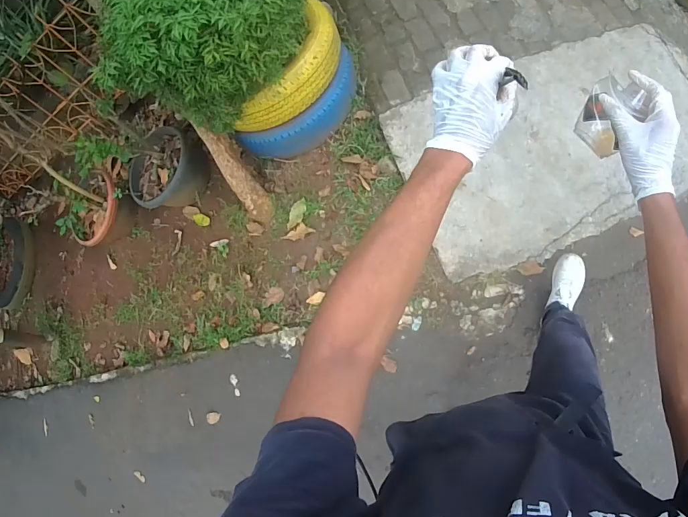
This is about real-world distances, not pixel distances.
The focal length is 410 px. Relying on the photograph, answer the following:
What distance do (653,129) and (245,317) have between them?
1.620 metres

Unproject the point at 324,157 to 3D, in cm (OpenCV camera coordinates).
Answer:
(-9.3, -42.9, 174.2)

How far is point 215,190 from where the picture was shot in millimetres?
1903

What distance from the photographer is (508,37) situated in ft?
5.146

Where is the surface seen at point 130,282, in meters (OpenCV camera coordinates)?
(-1.142, 0.124, 1.965)

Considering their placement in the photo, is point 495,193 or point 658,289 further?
point 495,193

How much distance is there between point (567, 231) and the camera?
4.578ft

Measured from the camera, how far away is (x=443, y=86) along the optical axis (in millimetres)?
457

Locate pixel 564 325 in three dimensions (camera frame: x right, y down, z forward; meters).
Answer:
(0.469, 0.148, 0.788)

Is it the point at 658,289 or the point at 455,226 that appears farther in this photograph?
the point at 455,226

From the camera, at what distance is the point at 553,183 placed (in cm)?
145.2

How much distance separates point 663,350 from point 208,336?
1.726 m

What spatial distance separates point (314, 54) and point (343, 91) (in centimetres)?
25.8

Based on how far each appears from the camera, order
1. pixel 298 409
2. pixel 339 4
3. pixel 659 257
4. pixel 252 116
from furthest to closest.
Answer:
pixel 339 4 → pixel 252 116 → pixel 659 257 → pixel 298 409

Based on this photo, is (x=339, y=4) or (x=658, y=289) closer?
(x=658, y=289)

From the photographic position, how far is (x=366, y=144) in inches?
66.74

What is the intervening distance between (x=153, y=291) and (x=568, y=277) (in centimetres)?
184.3

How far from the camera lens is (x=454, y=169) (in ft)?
1.434

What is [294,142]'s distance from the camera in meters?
1.678

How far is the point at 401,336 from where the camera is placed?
58.79 inches

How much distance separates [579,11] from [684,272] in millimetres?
1857

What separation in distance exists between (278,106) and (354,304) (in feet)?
4.211

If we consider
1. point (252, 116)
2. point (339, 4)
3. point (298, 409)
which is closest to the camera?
point (298, 409)
